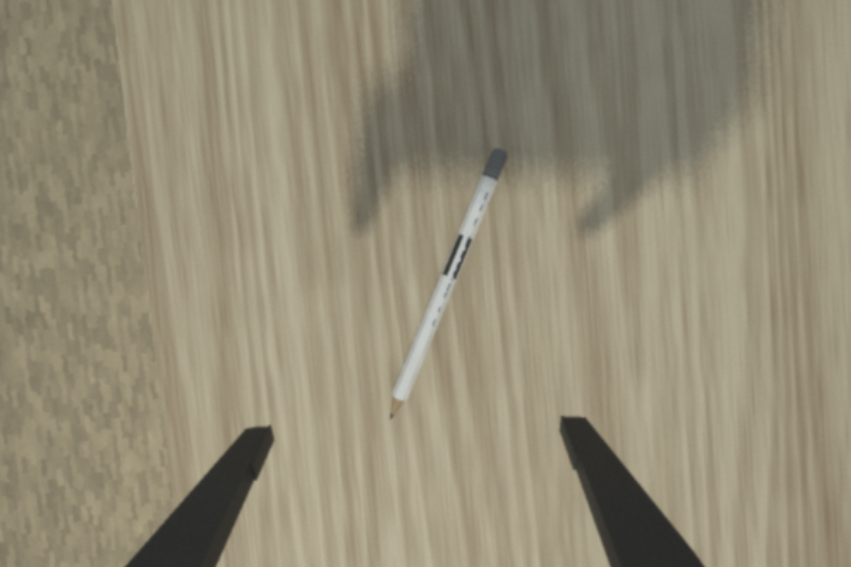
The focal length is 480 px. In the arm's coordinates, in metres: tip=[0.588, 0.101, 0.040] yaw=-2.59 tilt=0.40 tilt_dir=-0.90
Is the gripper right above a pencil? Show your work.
Pencil: pixel (448, 277)
Spot straight below the gripper: (432, 378)
Gap right in the image ≈ 0.010 m
Gap up in the image ≈ 0.051 m
Image right, in the arm's axes = (cos(yaw), sin(yaw)) = (cos(-2.59), sin(-2.59)) = (-0.852, -0.524)
Image up, in the arm's axes = (-sin(yaw), cos(yaw)) = (0.524, -0.852)
Move = gap right × image right + gap up × image up = 0.010 × (-0.852, -0.524) + 0.051 × (0.524, -0.852) = (0.018, -0.049) m
Target = tip + move = (0.588, 0.101) + (0.018, -0.049) = (0.606, 0.052) m
Length of the move = √(0.018² + (-0.049)²) = 0.052 m
Lined up (within 0.02 m)? 0.052 ≥ 0.02, so no
